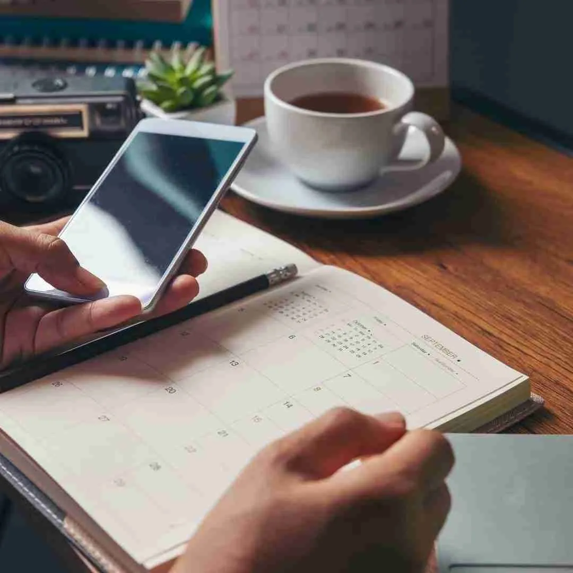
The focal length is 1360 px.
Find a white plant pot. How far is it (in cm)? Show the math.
Location: (197, 115)
Edge pixels: (142, 110), (236, 113)
Apparent size = sqrt((236 - 142)**2 + (113 - 110)**2) = 94 px
True size ~ 6.4 cm
Distance from the camera = focal length * true size / apparent size = 1360 * 6.4 / 94 = 92.6 cm
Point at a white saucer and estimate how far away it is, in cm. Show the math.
Location: (348, 203)
Edge pixels: (233, 184), (457, 176)
Apparent size = sqrt((457 - 233)**2 + (184 - 176)**2) = 224 px
True size ~ 14.8 cm
Distance from the camera = focal length * true size / apparent size = 1360 * 14.8 / 224 = 89.9 cm
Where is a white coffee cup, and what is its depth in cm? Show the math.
Location: (344, 133)
Edge pixels: (265, 109), (443, 137)
Apparent size = sqrt((443 - 265)**2 + (137 - 109)**2) = 180 px
True size ~ 11.8 cm
Distance from the camera = focal length * true size / apparent size = 1360 * 11.8 / 180 = 89.2 cm
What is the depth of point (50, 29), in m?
1.073
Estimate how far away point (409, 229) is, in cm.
88.1
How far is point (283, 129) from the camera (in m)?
0.882
